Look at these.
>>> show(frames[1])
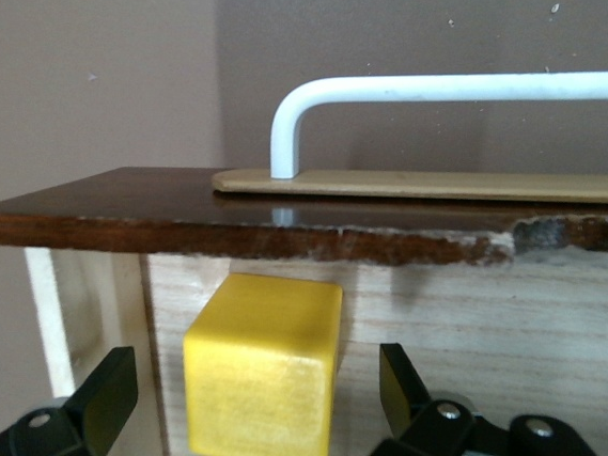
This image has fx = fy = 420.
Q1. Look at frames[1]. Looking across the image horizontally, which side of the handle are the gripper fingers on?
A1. left

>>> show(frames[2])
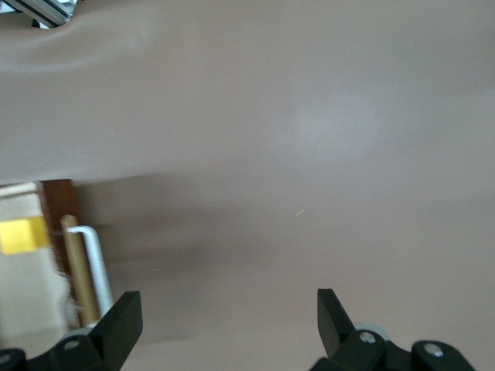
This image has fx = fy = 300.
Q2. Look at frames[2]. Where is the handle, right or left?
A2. left

